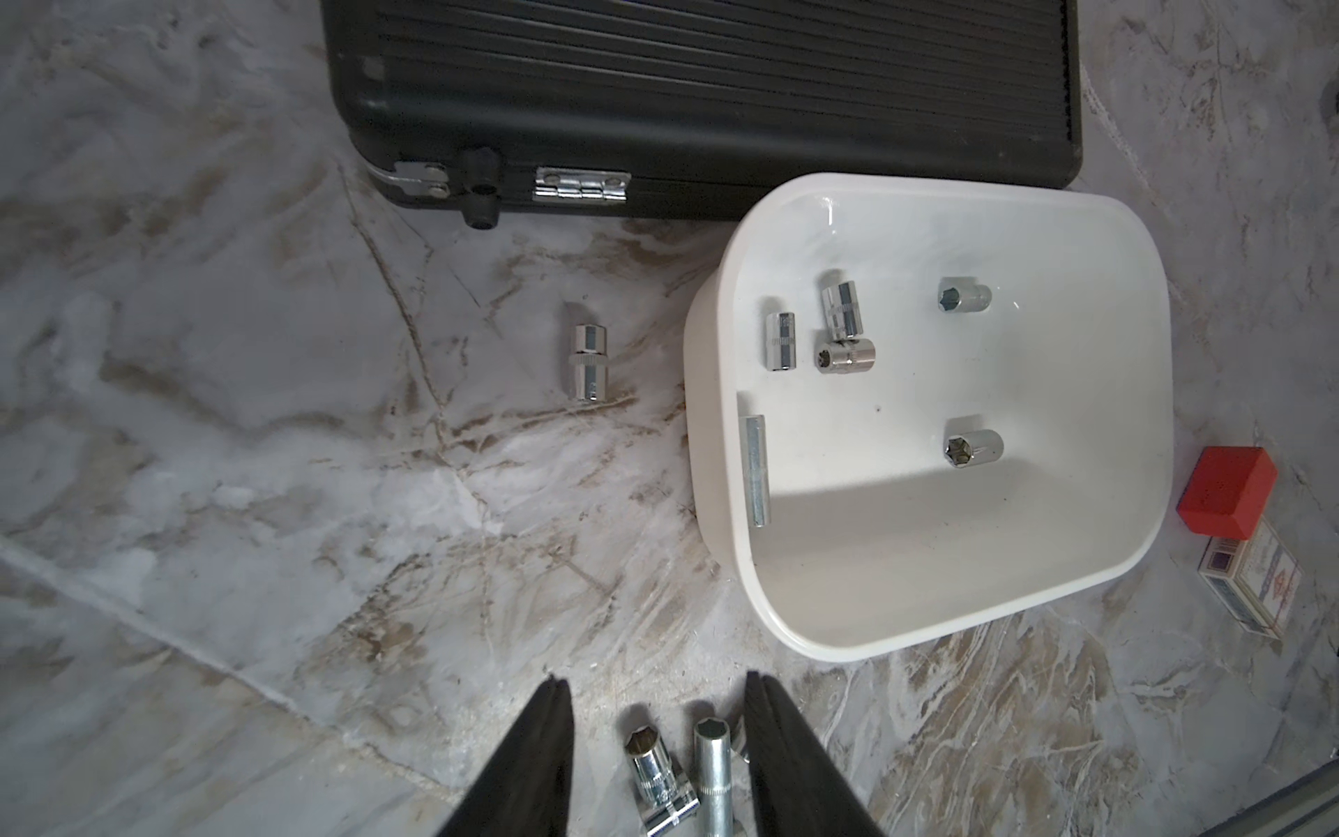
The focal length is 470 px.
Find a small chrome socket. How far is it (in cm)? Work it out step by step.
Position in the image: (848, 356)
Endpoints: (815, 361), (875, 353)
Span in pixels = √((875 − 815)² + (361 − 353)²) = 61 px
Physical span ≈ 3.1 cm
Depth = focal length × physical span ÷ span in pixels = 470 × 3.1 ÷ 61 = 23.9 cm
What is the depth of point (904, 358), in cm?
25.7
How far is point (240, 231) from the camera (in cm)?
16.4
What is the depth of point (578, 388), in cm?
19.3
